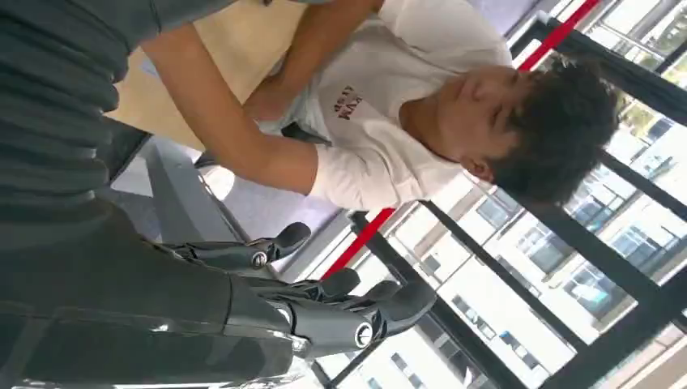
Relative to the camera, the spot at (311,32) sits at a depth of 2.0 feet.
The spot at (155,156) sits 4.5 feet from the camera.
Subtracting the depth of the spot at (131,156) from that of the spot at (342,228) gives 6.2 feet.
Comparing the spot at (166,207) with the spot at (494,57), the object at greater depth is the spot at (166,207).
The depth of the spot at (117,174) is 4.5 feet.
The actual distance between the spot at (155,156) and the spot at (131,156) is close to 0.3 feet.
